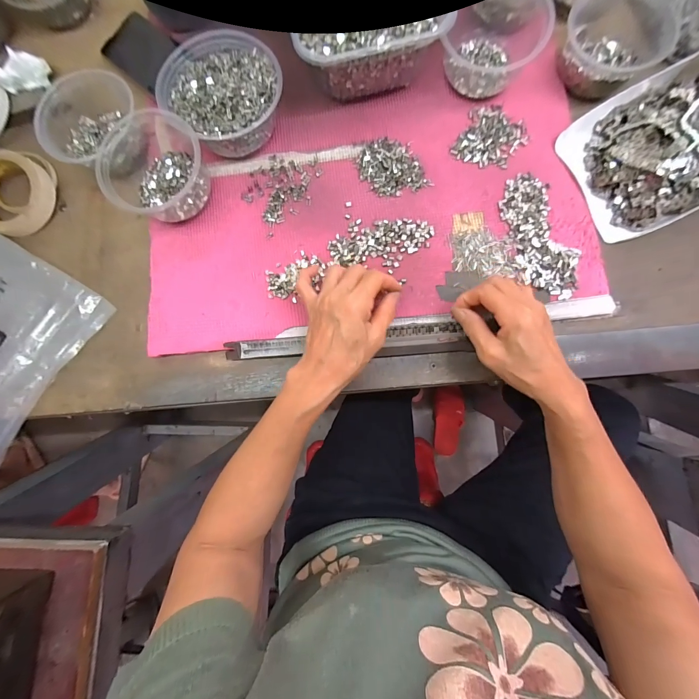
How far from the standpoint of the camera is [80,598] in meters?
0.39

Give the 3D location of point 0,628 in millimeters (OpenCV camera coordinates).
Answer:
(-360, 288, 334)

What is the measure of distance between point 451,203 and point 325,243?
0.16 metres

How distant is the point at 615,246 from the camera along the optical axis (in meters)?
0.38

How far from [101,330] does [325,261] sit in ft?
0.92

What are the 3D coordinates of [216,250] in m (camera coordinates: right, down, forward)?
(-0.161, -0.120, 0.392)

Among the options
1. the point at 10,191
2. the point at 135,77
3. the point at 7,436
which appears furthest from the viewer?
the point at 135,77

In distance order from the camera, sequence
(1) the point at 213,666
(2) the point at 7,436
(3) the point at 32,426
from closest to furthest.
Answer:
(1) the point at 213,666 → (2) the point at 7,436 → (3) the point at 32,426

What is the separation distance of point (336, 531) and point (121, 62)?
0.74 metres

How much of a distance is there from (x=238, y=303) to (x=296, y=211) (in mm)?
132

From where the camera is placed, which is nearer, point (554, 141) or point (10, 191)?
point (554, 141)

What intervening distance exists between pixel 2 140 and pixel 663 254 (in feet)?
2.70

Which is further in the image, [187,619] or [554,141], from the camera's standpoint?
[554,141]

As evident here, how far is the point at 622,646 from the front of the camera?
0.870 ft

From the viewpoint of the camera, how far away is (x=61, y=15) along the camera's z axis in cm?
43.6

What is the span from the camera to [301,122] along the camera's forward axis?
41.0 centimetres

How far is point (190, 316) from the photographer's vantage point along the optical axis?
379 mm

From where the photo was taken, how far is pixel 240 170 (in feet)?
1.32

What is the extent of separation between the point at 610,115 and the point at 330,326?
41.0 centimetres

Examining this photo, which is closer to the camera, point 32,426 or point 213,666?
point 213,666

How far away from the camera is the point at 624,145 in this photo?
360 mm

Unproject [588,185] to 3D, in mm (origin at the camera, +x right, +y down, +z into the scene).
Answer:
(279, -192, 379)

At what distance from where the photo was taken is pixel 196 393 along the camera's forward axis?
1.238ft
